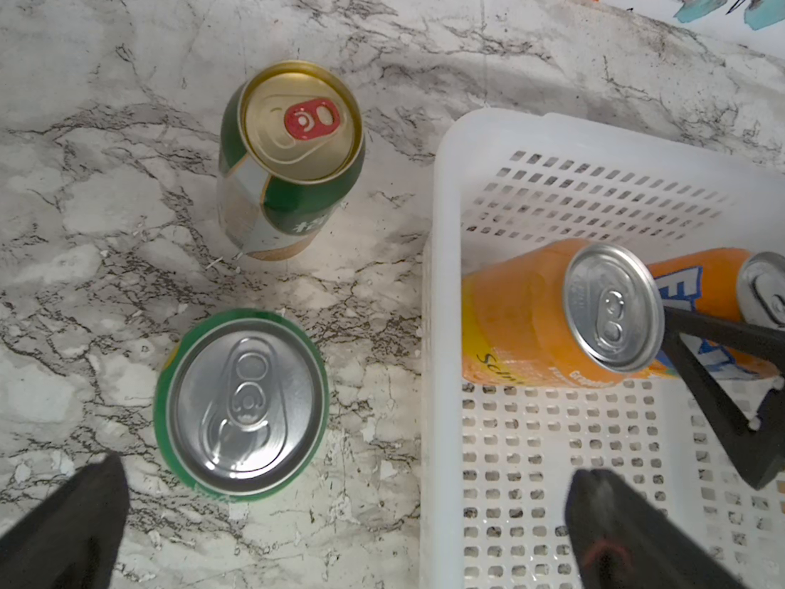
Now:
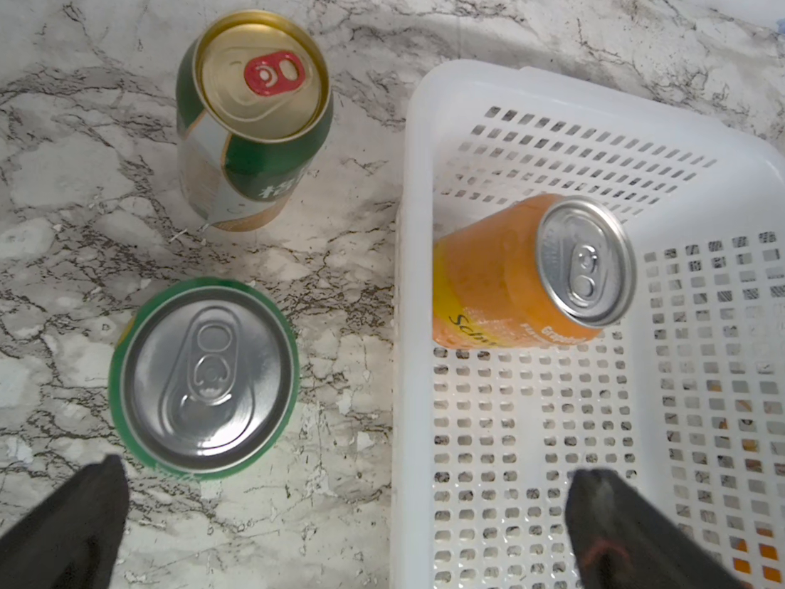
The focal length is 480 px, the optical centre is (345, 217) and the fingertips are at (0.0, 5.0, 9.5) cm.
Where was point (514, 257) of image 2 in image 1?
[541, 301]
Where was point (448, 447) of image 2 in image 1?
[476, 482]
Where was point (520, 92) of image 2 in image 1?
[545, 137]
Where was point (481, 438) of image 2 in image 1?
[508, 474]
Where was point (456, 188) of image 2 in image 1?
[482, 225]
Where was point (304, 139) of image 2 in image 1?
[337, 180]
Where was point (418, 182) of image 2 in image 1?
[446, 224]
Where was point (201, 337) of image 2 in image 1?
[239, 366]
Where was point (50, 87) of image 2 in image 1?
[102, 123]
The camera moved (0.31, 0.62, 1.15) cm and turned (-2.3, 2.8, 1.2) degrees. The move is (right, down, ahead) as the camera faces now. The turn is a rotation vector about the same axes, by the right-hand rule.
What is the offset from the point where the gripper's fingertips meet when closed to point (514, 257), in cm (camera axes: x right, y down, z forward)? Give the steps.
In image 1: (541, 301)
Lens distortion: small, but non-square pixels can throw off triangulation
Estimated depth ≈ 20.6 cm
Right of the camera = (x − centre x) × depth ÷ focal length = (514 − 345) × 20.6 ÷ 480 = 7.3 cm
Down from the camera = (y − centre y) × depth ÷ focal length = (257 − 217) × 20.6 ÷ 480 = 1.7 cm
Offset = (right, down, depth) − fingertips = (7.3, 1.7, 20.6) − (0.0, 5.0, 9.5) = (7.3, -3.3, 11.1) cm
Between the fingers? no
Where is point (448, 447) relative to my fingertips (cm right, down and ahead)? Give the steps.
In image 1: (476, 482)
Lens distortion: small
With the camera's turn undone = (476, 482) rotated by (2.3, -2.8, -1.2) degrees = (454, 452)
Disparity in x = 454 − 448 = 6 px, too small to triangulate
Estimated depth ≈ 28.5 cm
Right of the camera ≈ 6.1 cm
Down from the camera ≈ 12.8 cm
Offset = (right, down, depth) − fingertips = (6.1, 12.8, 28.5) − (0.0, 5.0, 9.5) = (6.1, 7.8, 19.0) cm
Between the fingers? no
